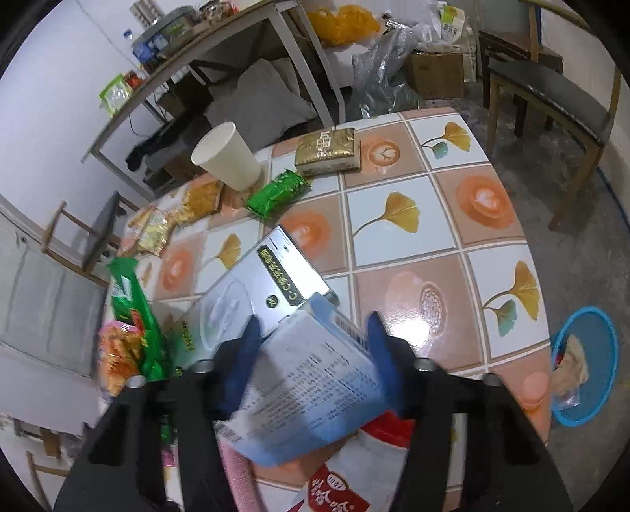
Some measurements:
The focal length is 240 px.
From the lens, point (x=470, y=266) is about 0.169 m away.
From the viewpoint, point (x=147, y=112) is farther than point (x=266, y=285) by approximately 0.940 m.
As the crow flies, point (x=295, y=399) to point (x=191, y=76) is 2.120 m.
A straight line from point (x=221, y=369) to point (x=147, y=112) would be 1.844 m long.
